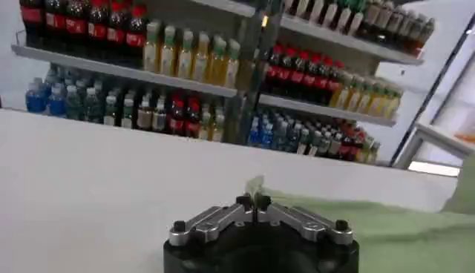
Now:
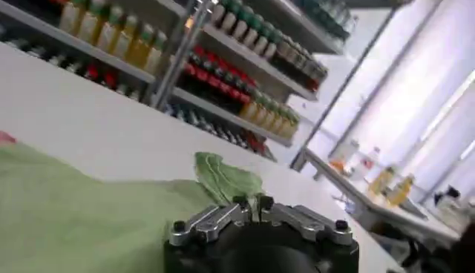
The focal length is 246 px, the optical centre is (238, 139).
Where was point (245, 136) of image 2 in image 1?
[338, 126]
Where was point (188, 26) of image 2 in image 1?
[264, 24]
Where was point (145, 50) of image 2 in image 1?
[221, 66]
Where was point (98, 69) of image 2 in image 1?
[182, 96]
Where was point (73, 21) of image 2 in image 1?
[153, 58]
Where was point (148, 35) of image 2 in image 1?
[222, 48]
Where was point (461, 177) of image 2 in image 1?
out of view
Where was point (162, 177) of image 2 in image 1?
out of view
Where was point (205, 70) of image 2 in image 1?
[285, 67]
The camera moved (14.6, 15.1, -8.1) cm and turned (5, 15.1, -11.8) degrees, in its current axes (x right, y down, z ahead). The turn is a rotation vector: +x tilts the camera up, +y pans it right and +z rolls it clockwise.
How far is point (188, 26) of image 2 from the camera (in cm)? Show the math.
Match in image 1: (264, 24)
Lens distortion: small
Corrected for the turn = (264, 24) rotated by (-5, -15.1, 11.8) degrees = (219, 50)
Parallax in x = 219 − 188 = 31 px
Pixels from centre = 219 − 238 = -19 px
Depth = (focal length × move right − pixels from centre × move ahead) / parallax = (246 × 14.6 − (-19) × (-8.1)) / 31 = (3591.6 − 153.9) / 31 = 3437.7 / 31 = 110.9 cm
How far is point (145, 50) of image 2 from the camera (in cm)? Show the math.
Match in image 1: (221, 66)
Lens distortion: small
Corrected for the turn = (221, 66) rotated by (-5, -15.1, 11.8) degrees = (169, 77)
Parallax in y = 77 − 50 = 27 px
Pixels from centre = 77 − 139 = -62 px
Depth = (focal length × move down − pixels from centre × move ahead) / parallax = (246 × 15.1 − (-62) × (-8.1)) / 27 = (3714.6 − 502.2) / 27 = 3212.4 / 27 = 119.0 cm
